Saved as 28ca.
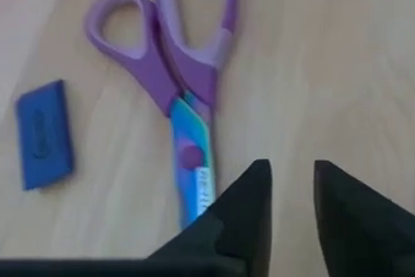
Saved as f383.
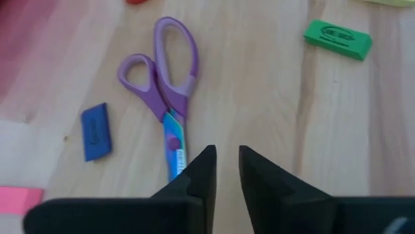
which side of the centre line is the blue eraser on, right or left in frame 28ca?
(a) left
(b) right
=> (a)
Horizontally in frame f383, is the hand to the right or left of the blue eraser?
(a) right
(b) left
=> (a)
